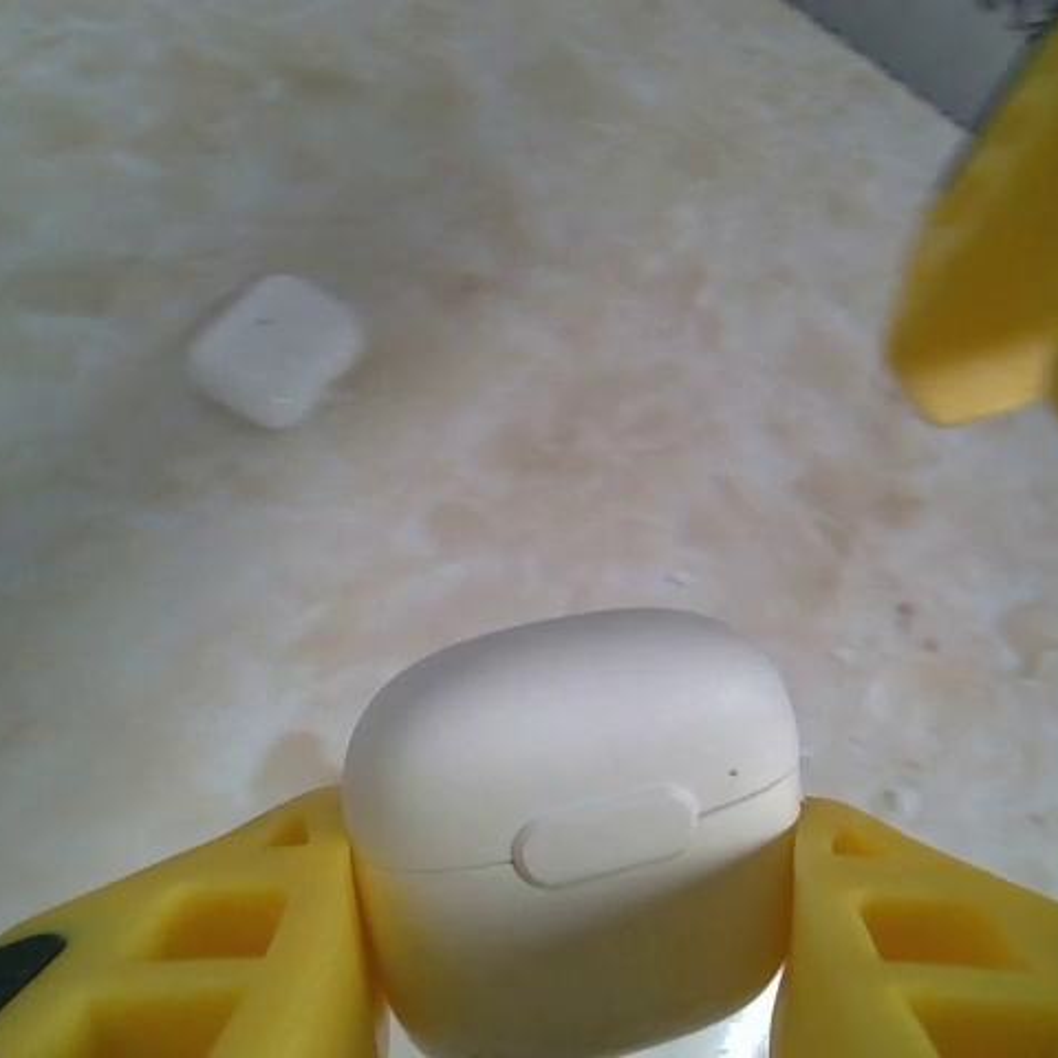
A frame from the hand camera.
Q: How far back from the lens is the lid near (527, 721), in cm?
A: approx. 7.5 centimetres
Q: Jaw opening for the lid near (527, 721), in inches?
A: approx. 0.7 inches
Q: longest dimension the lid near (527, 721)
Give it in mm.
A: approx. 42 millimetres
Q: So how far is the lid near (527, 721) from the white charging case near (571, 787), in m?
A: approx. 0.007 metres
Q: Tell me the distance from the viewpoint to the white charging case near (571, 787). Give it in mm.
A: approx. 75 millimetres
